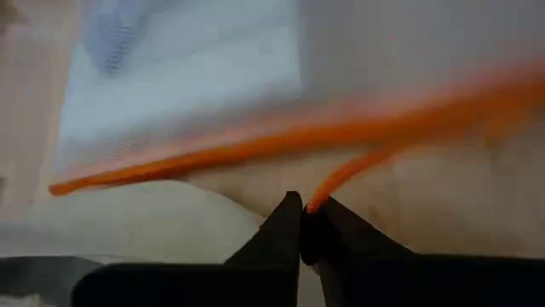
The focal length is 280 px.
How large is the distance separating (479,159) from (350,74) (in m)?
0.083

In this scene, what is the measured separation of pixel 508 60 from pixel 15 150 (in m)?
0.436

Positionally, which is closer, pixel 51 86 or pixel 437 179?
pixel 437 179

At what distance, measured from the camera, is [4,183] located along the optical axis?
0.957 feet

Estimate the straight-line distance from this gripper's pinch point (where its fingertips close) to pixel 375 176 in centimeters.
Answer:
6.0

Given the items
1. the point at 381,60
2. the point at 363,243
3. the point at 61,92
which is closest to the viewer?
the point at 363,243

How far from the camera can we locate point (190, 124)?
191 mm

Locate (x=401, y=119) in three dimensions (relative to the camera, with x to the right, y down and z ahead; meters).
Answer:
(0.071, -0.020, 0.153)

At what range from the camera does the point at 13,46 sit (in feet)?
1.159

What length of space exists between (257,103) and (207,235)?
87 mm

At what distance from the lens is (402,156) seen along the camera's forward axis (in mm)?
149

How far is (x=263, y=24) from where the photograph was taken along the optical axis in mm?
190

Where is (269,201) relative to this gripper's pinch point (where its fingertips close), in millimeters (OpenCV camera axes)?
(-13, 10, 64)

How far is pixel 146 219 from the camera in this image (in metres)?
0.165

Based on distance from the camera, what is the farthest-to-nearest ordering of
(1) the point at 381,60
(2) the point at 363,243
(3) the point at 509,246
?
(1) the point at 381,60 → (3) the point at 509,246 → (2) the point at 363,243

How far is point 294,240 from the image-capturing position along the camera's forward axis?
0.213ft

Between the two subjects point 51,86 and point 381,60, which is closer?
point 381,60

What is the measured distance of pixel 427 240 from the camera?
13.8cm

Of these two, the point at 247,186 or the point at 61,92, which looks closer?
the point at 247,186

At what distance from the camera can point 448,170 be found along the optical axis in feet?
0.460

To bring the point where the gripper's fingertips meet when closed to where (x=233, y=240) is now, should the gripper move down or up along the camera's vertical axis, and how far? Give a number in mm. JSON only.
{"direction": "down", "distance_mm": 27}

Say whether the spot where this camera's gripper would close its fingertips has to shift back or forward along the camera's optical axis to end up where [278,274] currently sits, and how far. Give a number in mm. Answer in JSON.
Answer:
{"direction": "back", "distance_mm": 76}

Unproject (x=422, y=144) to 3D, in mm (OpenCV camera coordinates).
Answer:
(80, -6, 147)

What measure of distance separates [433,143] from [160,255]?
0.163m

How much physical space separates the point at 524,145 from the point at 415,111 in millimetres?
51

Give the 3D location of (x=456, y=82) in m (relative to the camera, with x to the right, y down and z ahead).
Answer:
(0.098, -0.040, 0.148)

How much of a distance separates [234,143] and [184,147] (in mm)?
37
